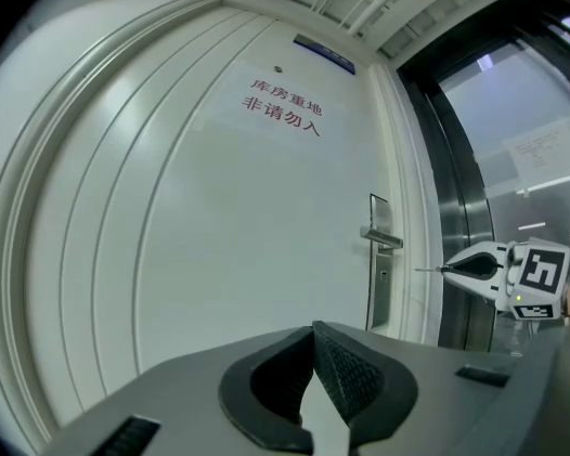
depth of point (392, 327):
30.1 cm
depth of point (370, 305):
30.5 cm
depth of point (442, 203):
48.1 cm
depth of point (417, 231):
36.0 cm
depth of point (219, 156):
27.4 cm
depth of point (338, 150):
37.5 cm
